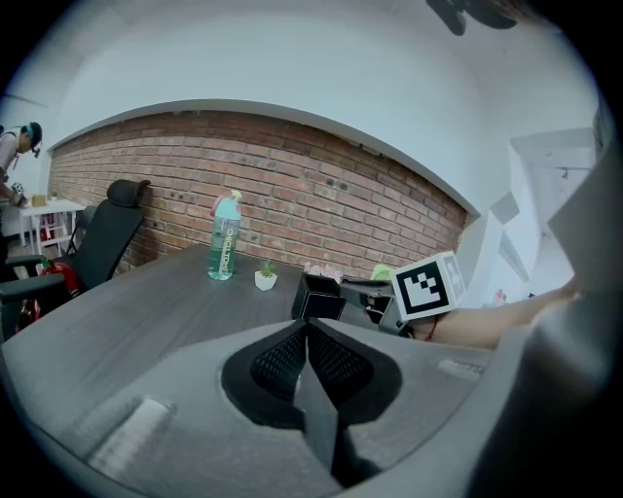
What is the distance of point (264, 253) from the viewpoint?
0.723 metres

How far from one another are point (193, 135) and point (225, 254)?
729mm

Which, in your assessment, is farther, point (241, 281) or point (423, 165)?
point (423, 165)

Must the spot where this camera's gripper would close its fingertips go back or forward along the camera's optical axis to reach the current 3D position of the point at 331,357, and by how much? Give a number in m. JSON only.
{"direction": "back", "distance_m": 0.032}

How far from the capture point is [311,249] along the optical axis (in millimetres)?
748

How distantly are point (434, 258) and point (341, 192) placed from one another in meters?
0.637

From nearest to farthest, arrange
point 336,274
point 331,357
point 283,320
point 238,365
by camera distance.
point 238,365 < point 331,357 < point 283,320 < point 336,274

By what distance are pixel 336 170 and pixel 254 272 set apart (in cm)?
60.9

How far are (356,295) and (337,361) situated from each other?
0.166 metres

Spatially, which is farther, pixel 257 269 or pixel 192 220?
pixel 192 220

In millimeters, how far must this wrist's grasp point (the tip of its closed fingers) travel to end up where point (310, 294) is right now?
173

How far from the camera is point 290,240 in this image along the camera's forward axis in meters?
0.726

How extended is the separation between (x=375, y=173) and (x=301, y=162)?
0.394 meters

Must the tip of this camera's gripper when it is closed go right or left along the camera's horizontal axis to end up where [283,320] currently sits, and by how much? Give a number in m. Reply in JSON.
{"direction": "left", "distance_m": 0.074}

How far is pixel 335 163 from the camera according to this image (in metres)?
0.669

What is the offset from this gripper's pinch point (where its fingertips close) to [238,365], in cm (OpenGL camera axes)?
(-3.9, 0.2, 6.0)

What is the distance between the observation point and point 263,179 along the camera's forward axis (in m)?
0.648

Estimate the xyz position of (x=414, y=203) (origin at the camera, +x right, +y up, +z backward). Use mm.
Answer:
(628, 264, -763)

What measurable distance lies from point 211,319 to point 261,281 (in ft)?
0.632

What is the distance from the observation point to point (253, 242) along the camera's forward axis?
70.5 centimetres

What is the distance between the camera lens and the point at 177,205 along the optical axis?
0.612 meters

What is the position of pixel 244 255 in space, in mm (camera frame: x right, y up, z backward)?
(-330, -40, -701)

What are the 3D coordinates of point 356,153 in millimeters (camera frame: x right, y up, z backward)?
(240, 489, -666)

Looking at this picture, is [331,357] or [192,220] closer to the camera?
[331,357]

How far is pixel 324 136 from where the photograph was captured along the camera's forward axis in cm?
63.1

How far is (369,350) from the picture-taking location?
0.063 meters

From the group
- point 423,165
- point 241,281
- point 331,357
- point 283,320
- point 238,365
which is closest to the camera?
point 238,365
